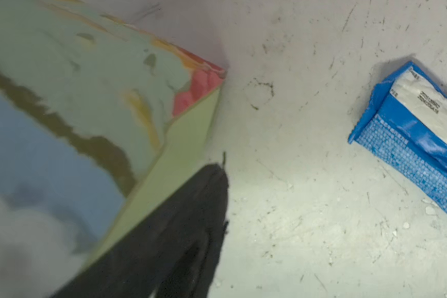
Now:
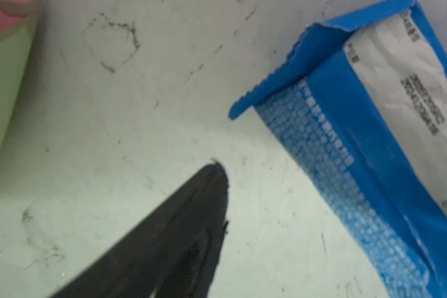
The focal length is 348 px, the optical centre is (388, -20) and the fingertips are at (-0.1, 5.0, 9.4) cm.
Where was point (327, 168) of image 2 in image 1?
[397, 150]
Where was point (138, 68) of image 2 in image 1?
[272, 106]
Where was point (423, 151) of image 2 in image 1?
[433, 122]
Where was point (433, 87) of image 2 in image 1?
[431, 94]
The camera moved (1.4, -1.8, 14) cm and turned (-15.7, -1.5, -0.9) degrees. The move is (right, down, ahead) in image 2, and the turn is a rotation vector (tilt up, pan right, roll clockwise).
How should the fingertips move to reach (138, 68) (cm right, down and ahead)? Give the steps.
Match in image 1: (272, 106)
Lens distortion: small
Corrected for the turn = (272, 106) rotated by (15.7, 1.5, 0.9) degrees = (287, 3)
Shift in x = 287 − 138 = 149 px
Pixels from centre = 287 − 388 = -101 px
Depth = (focal length × move right − pixels from centre × move ahead) ÷ shift = (348 × 1.4 − (-101) × 14) ÷ 149 = (487.2 − (-1414)) ÷ 149 = 1901.2 ÷ 149 = 12.8 cm
Right of the camera = (x − centre x) × depth ÷ focal length = (138 − 388) × 12.8 ÷ 348 = -9.2 cm
Down from the camera = (y − centre y) × depth ÷ focal length = (68 − (-20)) × 12.8 ÷ 348 = 3.2 cm
From the fingertips = (right, down, depth) − fingertips = (-9.2, 3.2, 12.8) − (-0.1, 5.0, 9.4) = (-9.1, -1.8, 3.4) cm
If I closed now, would that point be between the fingertips? no
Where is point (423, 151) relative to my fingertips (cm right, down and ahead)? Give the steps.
Match in image 1: (433, 122)
Lens distortion: small
Corrected for the turn = (433, 122) rotated by (15.7, 1.5, 0.9) degrees = (438, 21)
Shift in y = 21 − 151 = -130 px
Pixels from centre = 21 − (-20) = 41 px
Depth = (focal length × move down − pixels from centre × move ahead) ÷ shift = (348 × (-1.8) − 41 × 14) ÷ (-130) = (-626.4 − 574) ÷ (-130) = -1200.4 ÷ (-130) = 9.2 cm
Right of the camera ≈ 0.9 cm
Down from the camera ≈ 4.3 cm
From the fingertips = (right, down, depth) − fingertips = (0.9, 4.3, 9.2) − (-0.1, 5.0, 9.4) = (1.0, -0.7, -0.2) cm
If I closed now, would that point be between the fingertips? yes
